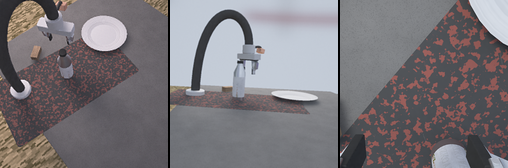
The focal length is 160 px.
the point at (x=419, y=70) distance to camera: 225 mm
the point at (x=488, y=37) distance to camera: 220 mm
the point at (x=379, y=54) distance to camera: 217 mm
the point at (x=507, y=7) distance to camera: 206 mm
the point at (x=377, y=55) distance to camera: 217 mm
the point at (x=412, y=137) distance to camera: 248 mm
